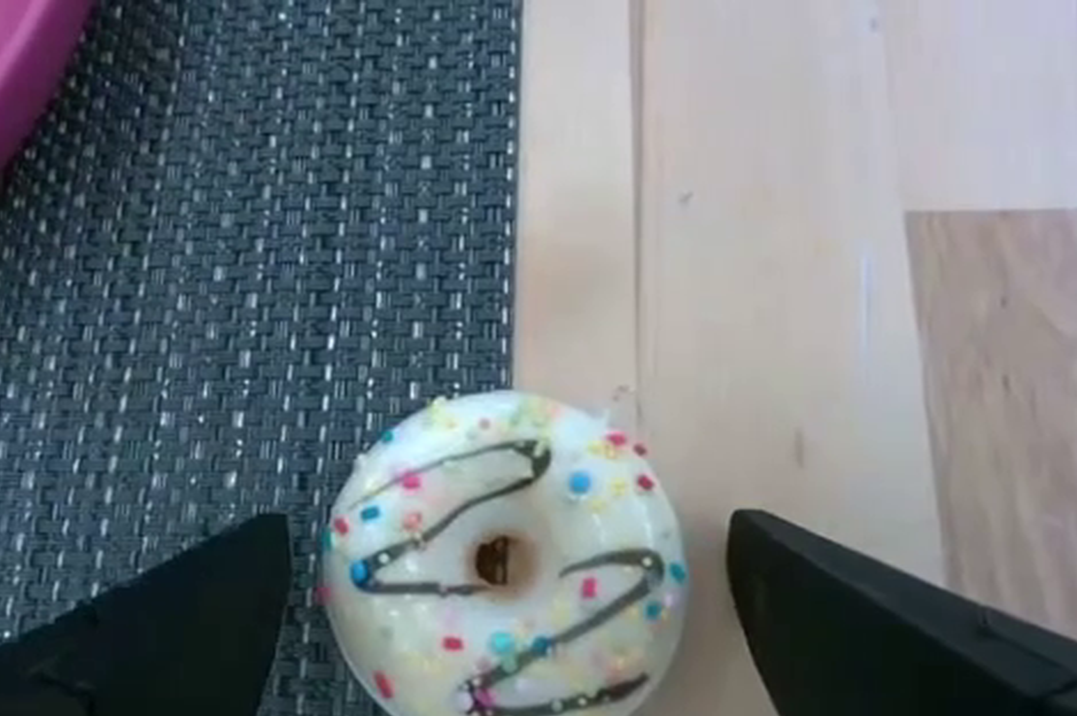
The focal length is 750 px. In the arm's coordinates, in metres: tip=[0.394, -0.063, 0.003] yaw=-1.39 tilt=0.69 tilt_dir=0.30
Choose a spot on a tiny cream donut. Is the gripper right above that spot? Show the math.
Tiny cream donut: at (504, 561)
Spot straight below the gripper: (515, 550)
Error right in the image ≈ -0.002 m
Error up in the image ≈ -0.003 m
Image right, in the arm's axes = (cos(yaw), sin(yaw)) = (cos(-1.39), sin(-1.39)) = (0.180, -0.984)
Image up, in the arm's axes = (-sin(yaw), cos(yaw)) = (0.984, 0.180)
Move = error right · image right + error up · image up = -0.002 · (0.180, -0.984) + (-0.003) · (0.984, 0.180) = (-0.003, 0.001) m
Goal = tip + move = (0.394, -0.063) + (-0.003, 0.001) = (0.391, -0.062) m
Distance to move = √((-0.003)² + 0.001²) = 0.003 m
Lined up (within 0.02 m)? 0.003 < 0.02, so yes
